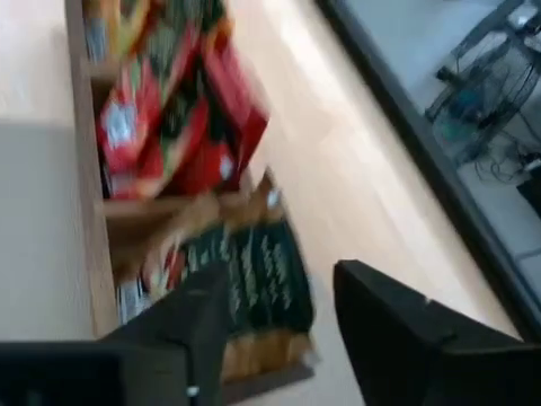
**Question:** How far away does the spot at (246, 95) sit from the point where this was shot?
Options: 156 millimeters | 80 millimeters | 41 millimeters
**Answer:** 156 millimeters

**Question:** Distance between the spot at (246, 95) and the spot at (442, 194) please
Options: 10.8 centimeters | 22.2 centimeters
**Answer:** 22.2 centimeters

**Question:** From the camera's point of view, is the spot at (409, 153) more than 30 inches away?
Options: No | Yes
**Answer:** No

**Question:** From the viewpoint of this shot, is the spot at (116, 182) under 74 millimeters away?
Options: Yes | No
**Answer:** No

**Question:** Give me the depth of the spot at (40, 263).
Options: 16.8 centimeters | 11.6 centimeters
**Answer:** 16.8 centimeters

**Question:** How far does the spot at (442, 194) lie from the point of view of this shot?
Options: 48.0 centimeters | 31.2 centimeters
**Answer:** 31.2 centimeters

